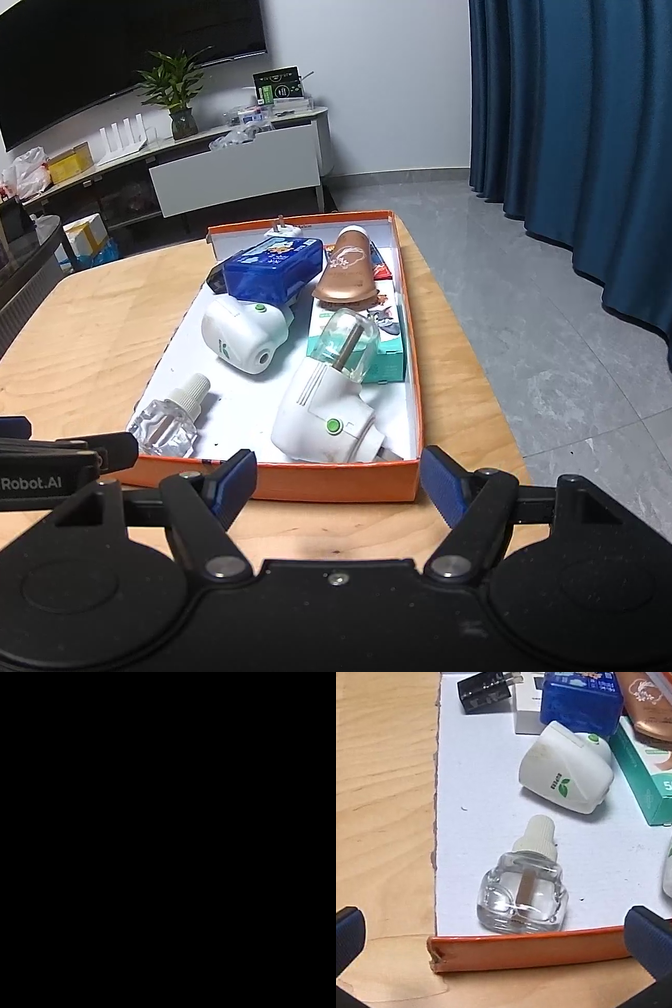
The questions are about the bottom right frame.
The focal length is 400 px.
Q: Can you estimate how wide the black charger at column 486, row 692 actually is (cm)? Number only.
A: 4.6
Q: What's the 3D distance the teal box at column 656, row 771 to the bronze tube at column 651, row 704 (cm)? Number only.
A: 7.1
